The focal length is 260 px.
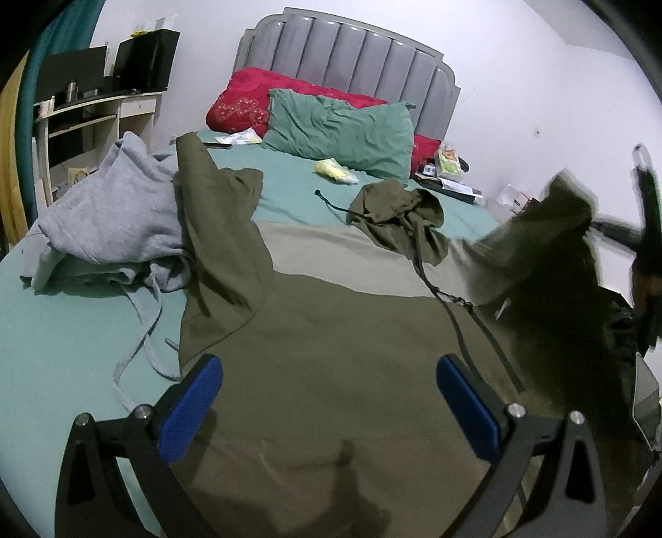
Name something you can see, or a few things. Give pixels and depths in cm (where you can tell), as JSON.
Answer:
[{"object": "bed", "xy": [62, 331]}, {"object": "olive hoodie", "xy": [331, 331], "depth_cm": 24.1}]

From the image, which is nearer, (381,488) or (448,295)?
(381,488)

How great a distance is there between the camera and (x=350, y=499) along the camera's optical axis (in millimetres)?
136

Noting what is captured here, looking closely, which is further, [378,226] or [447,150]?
[447,150]

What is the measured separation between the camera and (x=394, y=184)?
1.954ft

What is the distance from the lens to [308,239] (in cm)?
41.2

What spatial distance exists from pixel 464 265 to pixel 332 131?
0.769 metres

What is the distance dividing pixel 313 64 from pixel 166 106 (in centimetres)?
107.8

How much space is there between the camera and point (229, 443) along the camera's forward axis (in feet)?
0.451

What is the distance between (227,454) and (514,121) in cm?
260.0

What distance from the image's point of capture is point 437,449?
0.570 feet

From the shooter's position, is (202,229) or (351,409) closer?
(351,409)

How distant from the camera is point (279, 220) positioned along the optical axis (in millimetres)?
445

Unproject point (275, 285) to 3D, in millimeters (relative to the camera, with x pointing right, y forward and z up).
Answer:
(-55, 261, -4)

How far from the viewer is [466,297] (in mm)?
391

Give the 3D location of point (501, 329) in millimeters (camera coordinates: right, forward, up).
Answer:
(276, 332, -77)

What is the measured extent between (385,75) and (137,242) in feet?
5.750

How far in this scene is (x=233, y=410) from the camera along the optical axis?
0.156m
